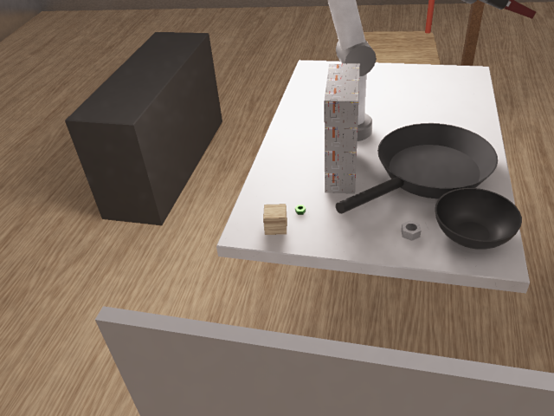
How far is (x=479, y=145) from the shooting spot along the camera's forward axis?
109.8 cm

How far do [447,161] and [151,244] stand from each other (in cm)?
141.5

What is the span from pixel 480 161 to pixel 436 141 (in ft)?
0.373

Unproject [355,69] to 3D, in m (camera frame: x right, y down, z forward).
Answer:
(0.154, -0.272, 1.012)

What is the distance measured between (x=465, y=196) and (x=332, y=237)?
263mm

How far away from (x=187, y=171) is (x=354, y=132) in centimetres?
162.1

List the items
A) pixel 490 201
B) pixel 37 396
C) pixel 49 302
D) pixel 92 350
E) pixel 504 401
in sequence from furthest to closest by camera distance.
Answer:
pixel 49 302 > pixel 92 350 > pixel 37 396 > pixel 490 201 > pixel 504 401

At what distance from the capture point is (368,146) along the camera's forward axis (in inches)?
46.41

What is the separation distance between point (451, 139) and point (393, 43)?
146.9 cm

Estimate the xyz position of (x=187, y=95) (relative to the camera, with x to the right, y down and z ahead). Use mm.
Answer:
(-417, -521, 2388)

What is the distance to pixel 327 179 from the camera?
3.403 feet

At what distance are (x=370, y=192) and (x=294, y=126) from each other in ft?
1.254

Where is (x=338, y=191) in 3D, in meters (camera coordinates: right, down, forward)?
(0.127, -0.033, 1.053)

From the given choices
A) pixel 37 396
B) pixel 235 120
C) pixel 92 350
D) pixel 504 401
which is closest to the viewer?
pixel 504 401

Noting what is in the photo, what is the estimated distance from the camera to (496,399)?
20.38 inches

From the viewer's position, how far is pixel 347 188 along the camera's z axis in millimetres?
1045

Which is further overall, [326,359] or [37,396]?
[37,396]

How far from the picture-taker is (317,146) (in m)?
1.193

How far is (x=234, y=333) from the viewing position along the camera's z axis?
1.853ft

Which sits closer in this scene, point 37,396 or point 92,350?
point 37,396

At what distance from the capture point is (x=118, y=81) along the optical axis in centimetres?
221.8

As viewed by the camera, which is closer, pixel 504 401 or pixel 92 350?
pixel 504 401

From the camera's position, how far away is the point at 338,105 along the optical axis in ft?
3.039
